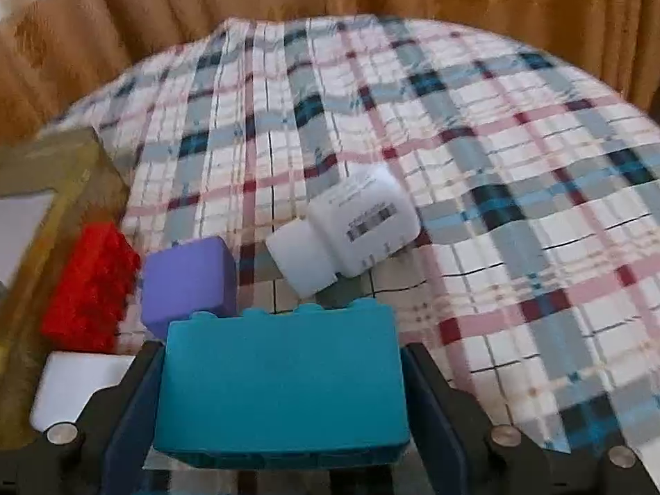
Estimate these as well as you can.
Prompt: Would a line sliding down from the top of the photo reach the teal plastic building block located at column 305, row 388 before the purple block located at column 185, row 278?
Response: no

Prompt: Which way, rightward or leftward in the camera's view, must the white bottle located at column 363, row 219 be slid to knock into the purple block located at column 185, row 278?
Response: leftward

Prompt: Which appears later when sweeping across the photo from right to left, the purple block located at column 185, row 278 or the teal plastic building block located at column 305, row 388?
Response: the purple block

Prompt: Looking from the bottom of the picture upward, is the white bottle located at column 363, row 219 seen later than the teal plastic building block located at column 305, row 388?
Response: yes

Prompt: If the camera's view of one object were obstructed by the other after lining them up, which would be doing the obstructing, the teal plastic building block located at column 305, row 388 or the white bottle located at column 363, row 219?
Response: the teal plastic building block

